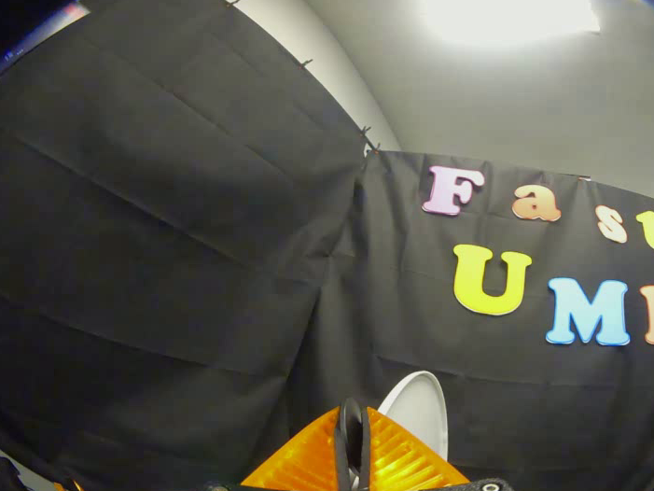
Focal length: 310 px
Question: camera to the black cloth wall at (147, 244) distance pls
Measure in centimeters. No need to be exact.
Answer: approx. 62 cm

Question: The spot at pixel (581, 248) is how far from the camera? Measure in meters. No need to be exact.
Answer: approx. 0.92 m

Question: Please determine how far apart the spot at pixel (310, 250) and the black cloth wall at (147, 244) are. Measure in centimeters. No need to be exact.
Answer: approx. 56 cm

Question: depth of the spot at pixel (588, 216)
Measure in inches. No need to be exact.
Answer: approx. 39 in

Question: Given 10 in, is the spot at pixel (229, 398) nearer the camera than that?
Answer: no

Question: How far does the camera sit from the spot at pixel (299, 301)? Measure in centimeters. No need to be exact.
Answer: approx. 97 cm

